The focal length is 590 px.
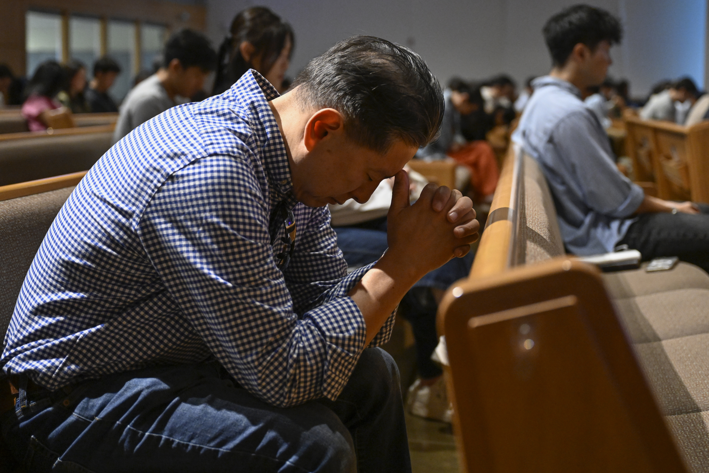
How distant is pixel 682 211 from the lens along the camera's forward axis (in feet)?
7.02

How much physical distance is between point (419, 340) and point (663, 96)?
6.17 meters

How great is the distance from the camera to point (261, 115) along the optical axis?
876 mm

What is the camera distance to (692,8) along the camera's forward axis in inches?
401

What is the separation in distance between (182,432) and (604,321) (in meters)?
0.56

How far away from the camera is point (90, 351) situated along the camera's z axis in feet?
2.70

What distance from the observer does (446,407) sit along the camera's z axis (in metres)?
1.78

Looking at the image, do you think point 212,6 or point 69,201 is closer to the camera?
point 69,201

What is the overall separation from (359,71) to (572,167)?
146cm

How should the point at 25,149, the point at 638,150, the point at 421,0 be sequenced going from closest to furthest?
the point at 25,149, the point at 638,150, the point at 421,0

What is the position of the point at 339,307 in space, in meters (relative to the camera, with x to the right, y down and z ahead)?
(-0.02, 0.10, 0.82)

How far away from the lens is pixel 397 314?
212cm

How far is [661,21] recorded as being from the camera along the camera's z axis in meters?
10.5

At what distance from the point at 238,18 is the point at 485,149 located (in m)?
2.76

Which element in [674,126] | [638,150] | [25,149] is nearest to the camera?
[25,149]

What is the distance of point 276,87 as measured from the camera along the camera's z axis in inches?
96.1

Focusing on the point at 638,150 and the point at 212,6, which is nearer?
the point at 638,150

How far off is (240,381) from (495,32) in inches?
465

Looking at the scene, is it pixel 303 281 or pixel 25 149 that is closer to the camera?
pixel 303 281

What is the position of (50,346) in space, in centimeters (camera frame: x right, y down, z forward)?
(-42, 15, 82)

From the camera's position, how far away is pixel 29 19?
847cm

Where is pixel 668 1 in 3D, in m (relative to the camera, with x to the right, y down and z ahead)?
(5.55, -4.16, 10.45)

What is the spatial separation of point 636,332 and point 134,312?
108 cm
